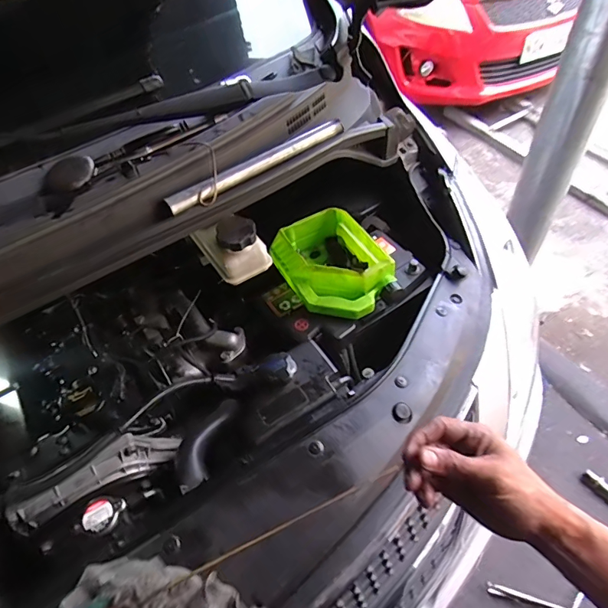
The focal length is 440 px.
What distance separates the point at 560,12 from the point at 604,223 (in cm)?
116.2

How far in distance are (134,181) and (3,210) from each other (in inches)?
6.92

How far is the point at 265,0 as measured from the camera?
1.41 m

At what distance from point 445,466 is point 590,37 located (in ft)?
3.54

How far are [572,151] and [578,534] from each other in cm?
134.1

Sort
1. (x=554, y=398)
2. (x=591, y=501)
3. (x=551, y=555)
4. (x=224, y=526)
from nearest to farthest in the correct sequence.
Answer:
(x=551, y=555) < (x=224, y=526) < (x=591, y=501) < (x=554, y=398)

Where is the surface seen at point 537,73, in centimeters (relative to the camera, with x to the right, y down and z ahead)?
(122.3, -121.1, 232.3)

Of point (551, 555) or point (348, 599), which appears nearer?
point (551, 555)

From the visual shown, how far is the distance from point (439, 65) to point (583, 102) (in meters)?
1.50

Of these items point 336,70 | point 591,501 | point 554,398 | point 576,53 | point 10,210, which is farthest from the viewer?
point 554,398

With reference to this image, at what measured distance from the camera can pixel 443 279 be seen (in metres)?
0.76

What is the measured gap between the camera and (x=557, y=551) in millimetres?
389

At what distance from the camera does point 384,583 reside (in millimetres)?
602

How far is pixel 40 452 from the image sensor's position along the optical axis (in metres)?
0.66

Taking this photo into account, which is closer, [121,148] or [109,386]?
[121,148]

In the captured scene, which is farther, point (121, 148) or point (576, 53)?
point (576, 53)

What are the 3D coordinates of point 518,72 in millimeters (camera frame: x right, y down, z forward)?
(1177, -1274, 2436)

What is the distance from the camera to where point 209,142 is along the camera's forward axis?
64.1cm

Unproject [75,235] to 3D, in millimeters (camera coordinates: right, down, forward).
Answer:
(-298, -89, 578)

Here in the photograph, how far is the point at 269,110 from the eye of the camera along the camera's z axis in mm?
699

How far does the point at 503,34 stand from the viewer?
1988 mm

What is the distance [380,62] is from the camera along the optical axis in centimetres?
85.6

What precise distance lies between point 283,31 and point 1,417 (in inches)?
51.81
